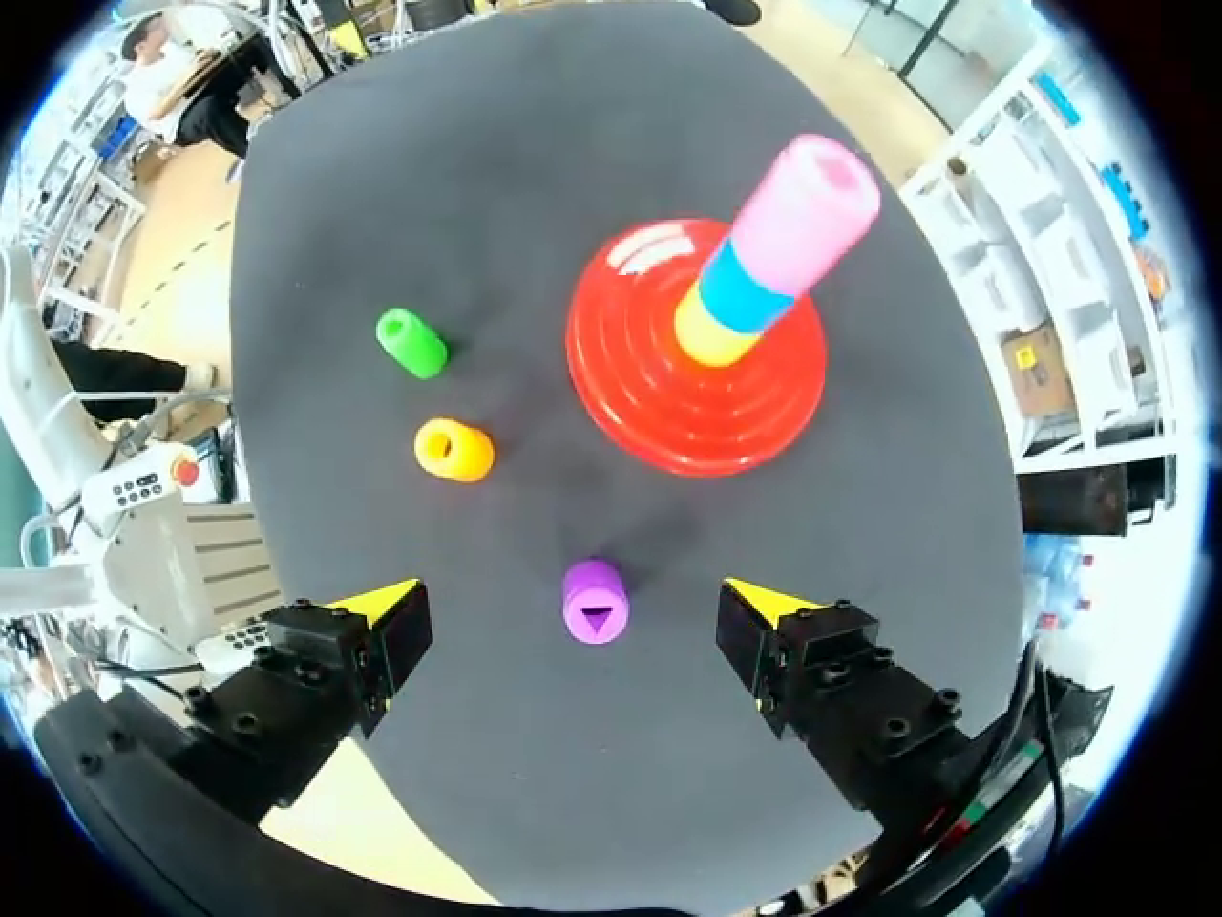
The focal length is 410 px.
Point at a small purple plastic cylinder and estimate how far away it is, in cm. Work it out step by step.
Position in the image: (596, 602)
Opposite edges: (564, 602), (627, 602)
Size in pixels = 627 − 564 = 63 px
Actual size ≈ 2.9 cm
Distance = focal length × actual size ÷ size in pixels = 410 × 2.9 ÷ 63 = 18.9 cm
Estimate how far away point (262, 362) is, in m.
0.245
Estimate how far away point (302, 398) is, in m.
0.242
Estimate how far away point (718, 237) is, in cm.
23.2
